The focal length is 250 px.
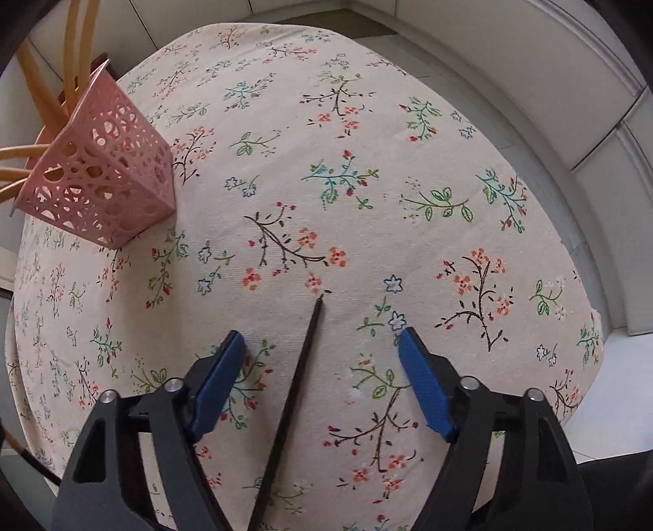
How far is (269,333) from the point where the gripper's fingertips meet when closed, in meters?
0.03

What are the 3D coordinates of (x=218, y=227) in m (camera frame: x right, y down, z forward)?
(-0.061, -0.025, 0.138)

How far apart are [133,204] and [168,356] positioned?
94 millimetres

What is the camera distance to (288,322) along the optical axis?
0.400 ft

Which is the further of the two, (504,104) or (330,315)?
(504,104)

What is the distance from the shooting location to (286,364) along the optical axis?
117mm

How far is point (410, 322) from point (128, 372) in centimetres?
17.8

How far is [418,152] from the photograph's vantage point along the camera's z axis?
0.460 ft

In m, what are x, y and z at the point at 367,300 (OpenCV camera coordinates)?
(0.022, 0.015, 0.121)

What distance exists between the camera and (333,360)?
4.56 inches

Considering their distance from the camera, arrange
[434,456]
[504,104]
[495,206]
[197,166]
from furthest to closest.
1. [504,104]
2. [197,166]
3. [495,206]
4. [434,456]

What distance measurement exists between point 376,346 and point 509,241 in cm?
10.4

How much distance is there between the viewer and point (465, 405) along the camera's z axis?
64 mm

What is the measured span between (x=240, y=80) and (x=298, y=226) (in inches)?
6.78

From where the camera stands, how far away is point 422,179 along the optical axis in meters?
0.14

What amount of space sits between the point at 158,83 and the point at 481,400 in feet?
1.31

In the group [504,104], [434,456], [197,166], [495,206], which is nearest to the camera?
[434,456]

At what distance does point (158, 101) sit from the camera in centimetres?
18.7

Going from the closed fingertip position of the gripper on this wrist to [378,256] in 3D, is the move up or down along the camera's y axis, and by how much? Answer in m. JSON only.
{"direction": "up", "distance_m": 0.044}

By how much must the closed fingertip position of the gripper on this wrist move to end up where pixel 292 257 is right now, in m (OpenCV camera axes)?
(-0.016, -0.043, 0.001)

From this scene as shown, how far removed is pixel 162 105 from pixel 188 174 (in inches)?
5.35

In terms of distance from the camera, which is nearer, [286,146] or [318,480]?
[318,480]

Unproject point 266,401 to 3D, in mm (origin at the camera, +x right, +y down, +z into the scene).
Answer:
(-28, 66, 113)

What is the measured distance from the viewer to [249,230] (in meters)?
0.14

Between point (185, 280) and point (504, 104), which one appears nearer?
point (185, 280)

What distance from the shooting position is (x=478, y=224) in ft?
0.41

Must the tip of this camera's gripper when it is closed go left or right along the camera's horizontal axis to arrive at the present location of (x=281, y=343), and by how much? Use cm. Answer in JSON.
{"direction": "left", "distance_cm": 2.1}
